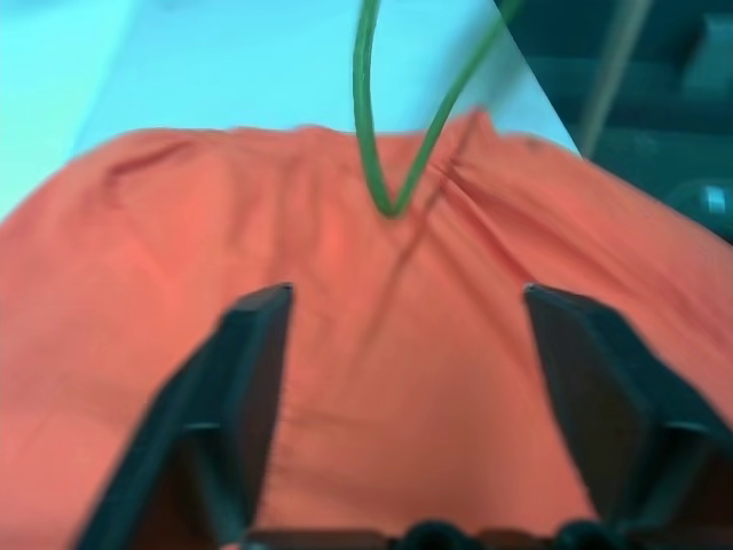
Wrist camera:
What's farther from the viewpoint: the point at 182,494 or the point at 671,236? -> the point at 671,236
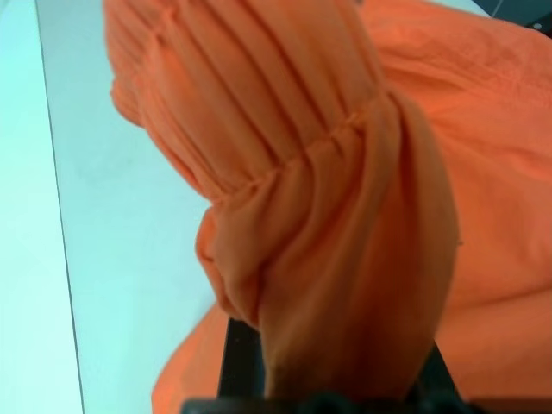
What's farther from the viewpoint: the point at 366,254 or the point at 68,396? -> the point at 68,396
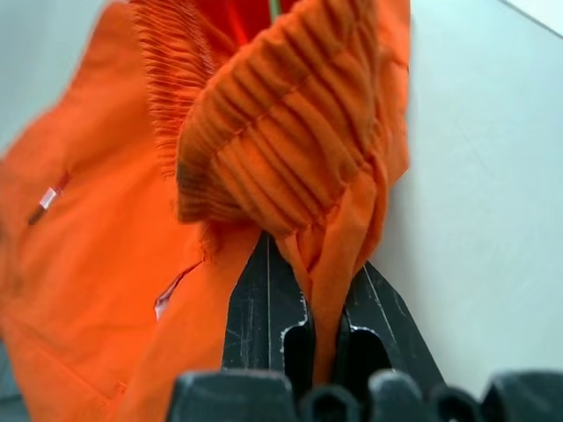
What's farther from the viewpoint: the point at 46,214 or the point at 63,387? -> the point at 46,214
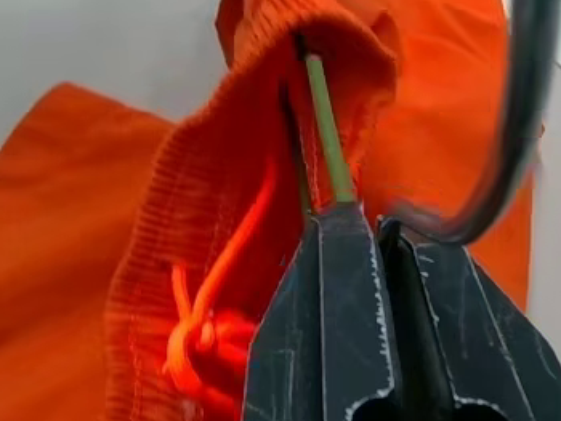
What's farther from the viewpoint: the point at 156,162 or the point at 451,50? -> the point at 451,50
